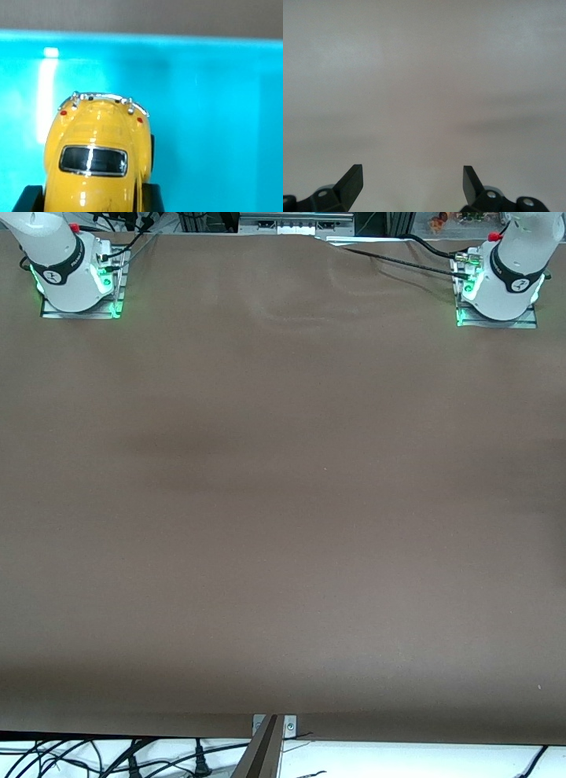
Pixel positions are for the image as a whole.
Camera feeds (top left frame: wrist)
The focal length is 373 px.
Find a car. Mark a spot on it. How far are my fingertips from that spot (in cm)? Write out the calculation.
Where the fingertips would meet: at (91, 205), depth ≈ 16.4 cm
Car: at (93, 205), depth ≈ 13.4 cm
Forward = object depth - fingertip depth = 13.4 - 16.4 = -3.0 cm
Right of the fingertips ≈ 0.3 cm
Down from the fingertips ≈ -1.1 cm
Distance = sqrt(forward^2 + right^2 + down^2) = sqrt((-3.0)^2 + 0.3^2 + (-1.1)^2) = 3.2 cm
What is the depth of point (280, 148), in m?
0.25
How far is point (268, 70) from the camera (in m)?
0.26
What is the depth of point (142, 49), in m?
0.21
